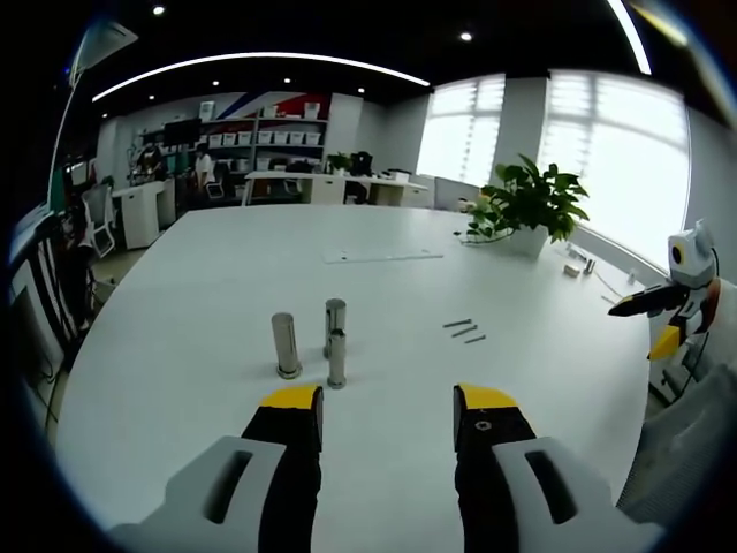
Operator: Relative to the camera, is the spot at [283, 174] farther off than the spot at [200, 270]? Return a boolean.
Robot: True
Operator: Give me the range from the camera to the spot at [276, 98]. Report lengths in millimeters. Tell me briefly.
Robot: Estimated at 3938 mm.
Operator: Compare the depth of the spot at [355, 280] and the spot at [502, 269]; which is closer to the camera? Answer in a sentence.
Robot: The spot at [355, 280] is closer.
Operator: Determine whether the spot at [235, 356] or the spot at [350, 152] is closer to the camera. Answer in a sentence.
Robot: That would be the spot at [235, 356].
